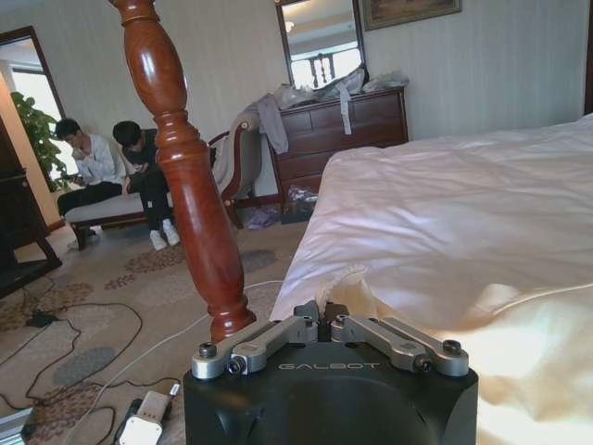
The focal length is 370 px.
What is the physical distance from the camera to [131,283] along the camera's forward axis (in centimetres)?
235.7

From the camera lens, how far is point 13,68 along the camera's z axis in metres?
3.754

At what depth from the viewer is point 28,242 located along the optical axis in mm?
3869

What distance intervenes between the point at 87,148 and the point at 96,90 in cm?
65.2

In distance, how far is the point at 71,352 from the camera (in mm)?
1677

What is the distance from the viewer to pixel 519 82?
3.165 meters

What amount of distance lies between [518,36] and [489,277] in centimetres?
351.0

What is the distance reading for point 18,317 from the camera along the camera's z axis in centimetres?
216.3

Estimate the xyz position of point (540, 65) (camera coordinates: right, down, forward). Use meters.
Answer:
(2.076, -1.391, 3.106)

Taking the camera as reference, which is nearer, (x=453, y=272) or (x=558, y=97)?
(x=453, y=272)

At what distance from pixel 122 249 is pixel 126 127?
1039 millimetres

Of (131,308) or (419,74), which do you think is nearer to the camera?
(131,308)

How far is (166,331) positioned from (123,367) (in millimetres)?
251

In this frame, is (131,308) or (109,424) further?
(131,308)

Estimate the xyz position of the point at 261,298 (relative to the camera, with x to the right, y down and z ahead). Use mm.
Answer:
(-187, 358, 1857)

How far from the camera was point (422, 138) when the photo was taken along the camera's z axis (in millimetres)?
3413

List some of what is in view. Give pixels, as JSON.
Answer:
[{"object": "cream fabric", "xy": [519, 343]}]

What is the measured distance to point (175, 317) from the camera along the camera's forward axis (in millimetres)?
1818
